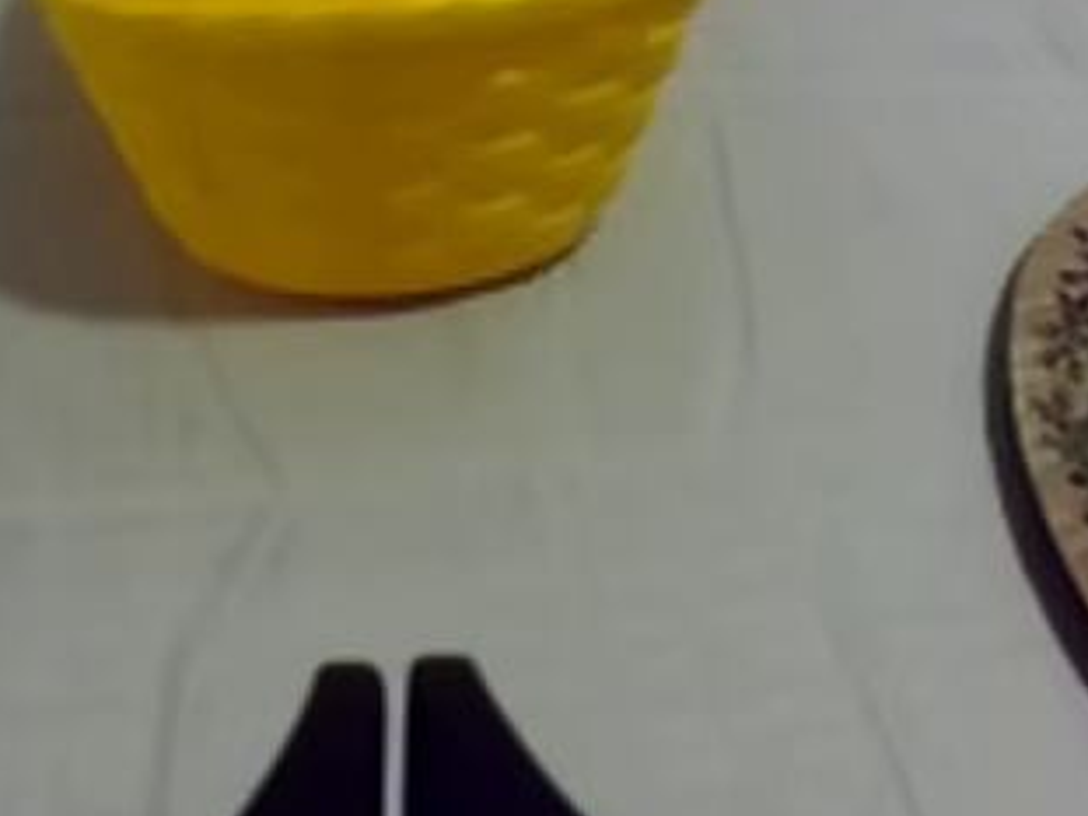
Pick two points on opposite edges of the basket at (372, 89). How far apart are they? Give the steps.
True size ~ 16.7 cm
Edges: (57, 45), (680, 45)
Apparent size = 680 - 57 = 623 px
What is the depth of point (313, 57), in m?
0.317
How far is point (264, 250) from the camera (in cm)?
38.6
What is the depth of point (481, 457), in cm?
36.9
